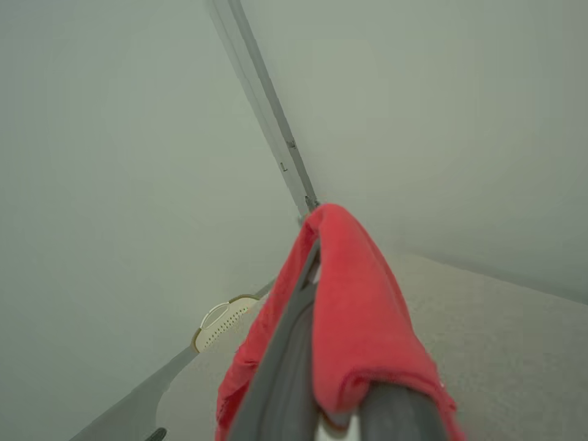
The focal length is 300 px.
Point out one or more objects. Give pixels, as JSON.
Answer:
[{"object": "garment", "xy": [358, 319]}]

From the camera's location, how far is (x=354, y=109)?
79.4 centimetres

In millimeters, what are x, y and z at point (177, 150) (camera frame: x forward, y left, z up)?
(813, 298, 179)

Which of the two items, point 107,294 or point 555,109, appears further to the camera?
point 107,294

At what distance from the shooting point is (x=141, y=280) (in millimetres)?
830

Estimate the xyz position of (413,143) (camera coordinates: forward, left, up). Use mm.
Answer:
(705, -289, 187)

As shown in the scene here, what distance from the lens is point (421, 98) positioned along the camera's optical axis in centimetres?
63.2

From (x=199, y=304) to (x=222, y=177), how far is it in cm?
37.9

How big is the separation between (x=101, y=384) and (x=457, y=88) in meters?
1.103

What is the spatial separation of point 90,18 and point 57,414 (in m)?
0.925

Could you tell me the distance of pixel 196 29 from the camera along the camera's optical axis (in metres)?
0.779

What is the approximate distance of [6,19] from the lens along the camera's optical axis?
58.9 centimetres

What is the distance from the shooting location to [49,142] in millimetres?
670

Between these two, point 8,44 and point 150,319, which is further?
point 150,319

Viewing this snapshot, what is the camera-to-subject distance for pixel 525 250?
613 millimetres

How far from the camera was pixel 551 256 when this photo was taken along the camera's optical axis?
0.572 m

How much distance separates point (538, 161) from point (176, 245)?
86.4 cm

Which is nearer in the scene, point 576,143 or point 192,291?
point 576,143
